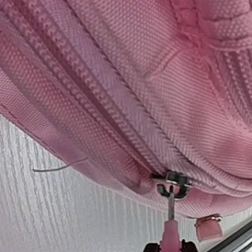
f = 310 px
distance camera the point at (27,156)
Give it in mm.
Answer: 168 millimeters
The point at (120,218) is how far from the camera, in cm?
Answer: 22.0 centimeters
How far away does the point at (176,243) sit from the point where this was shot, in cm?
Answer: 9.0 centimeters
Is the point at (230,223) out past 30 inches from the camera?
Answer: no
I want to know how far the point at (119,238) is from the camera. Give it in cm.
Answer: 22.5 centimeters
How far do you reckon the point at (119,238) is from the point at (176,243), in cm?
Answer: 14.5 centimeters
